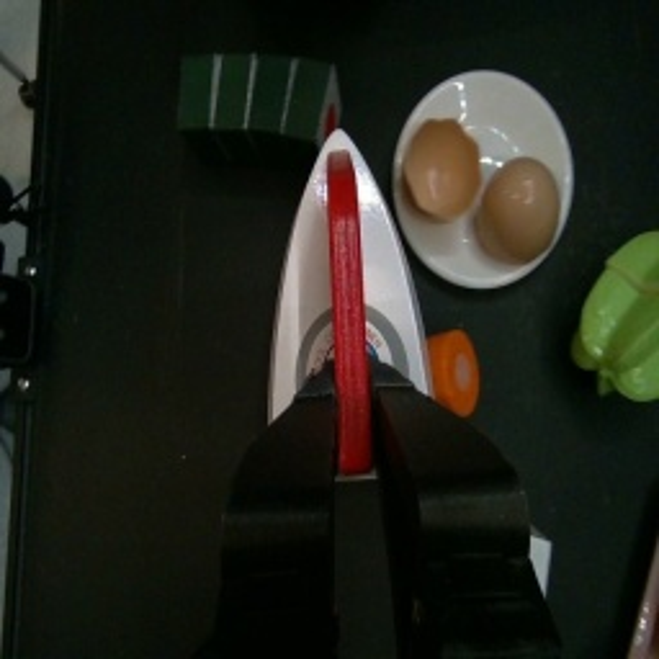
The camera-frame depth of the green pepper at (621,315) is 19.2 cm.
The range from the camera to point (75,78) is 30.2 cm.
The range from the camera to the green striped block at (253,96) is 22.9 cm.
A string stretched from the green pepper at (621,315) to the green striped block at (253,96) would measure 20.9 cm.
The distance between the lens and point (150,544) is 25.1 cm.
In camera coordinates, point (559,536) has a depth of 21.8 cm.
